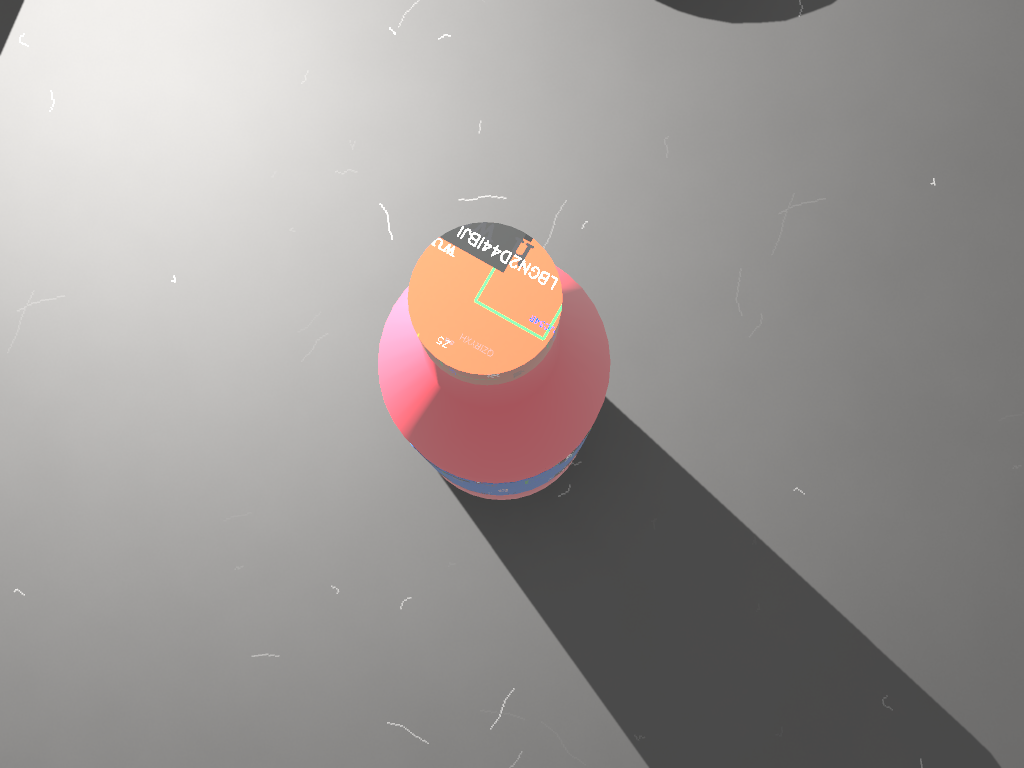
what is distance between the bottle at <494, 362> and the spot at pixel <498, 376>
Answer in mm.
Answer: 5 mm
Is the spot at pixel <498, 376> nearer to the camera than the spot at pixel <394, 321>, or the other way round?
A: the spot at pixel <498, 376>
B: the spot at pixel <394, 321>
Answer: A: the spot at pixel <498, 376>
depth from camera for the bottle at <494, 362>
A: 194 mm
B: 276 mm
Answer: B: 276 mm
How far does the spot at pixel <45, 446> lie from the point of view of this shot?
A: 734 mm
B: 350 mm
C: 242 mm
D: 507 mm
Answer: D: 507 mm
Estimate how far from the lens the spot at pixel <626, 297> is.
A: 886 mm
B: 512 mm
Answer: B: 512 mm
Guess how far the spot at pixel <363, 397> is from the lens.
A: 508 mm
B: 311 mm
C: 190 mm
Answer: A: 508 mm
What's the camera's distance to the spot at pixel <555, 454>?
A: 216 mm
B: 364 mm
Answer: B: 364 mm
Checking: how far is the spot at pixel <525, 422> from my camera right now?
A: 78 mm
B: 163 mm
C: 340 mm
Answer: C: 340 mm
